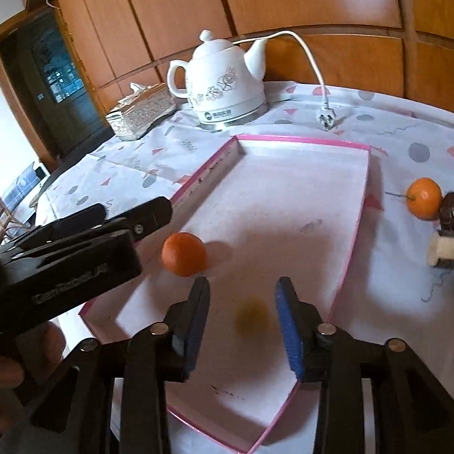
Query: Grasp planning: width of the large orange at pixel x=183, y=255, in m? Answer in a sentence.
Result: The large orange at pixel x=183, y=255 has a width of 0.038 m.
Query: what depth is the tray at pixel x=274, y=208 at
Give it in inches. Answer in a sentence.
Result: Seen from the camera, the tray at pixel x=274, y=208 lies at a depth of 9.6 in.
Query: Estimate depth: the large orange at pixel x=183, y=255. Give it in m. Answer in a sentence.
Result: Relative to the camera, the large orange at pixel x=183, y=255 sits at a depth of 0.189 m.
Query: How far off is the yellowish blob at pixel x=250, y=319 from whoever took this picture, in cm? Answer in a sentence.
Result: The distance from the camera to the yellowish blob at pixel x=250, y=319 is 16.9 cm.
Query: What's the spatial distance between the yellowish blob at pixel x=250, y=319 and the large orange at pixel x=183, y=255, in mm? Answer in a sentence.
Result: The distance of the yellowish blob at pixel x=250, y=319 from the large orange at pixel x=183, y=255 is about 73 mm.
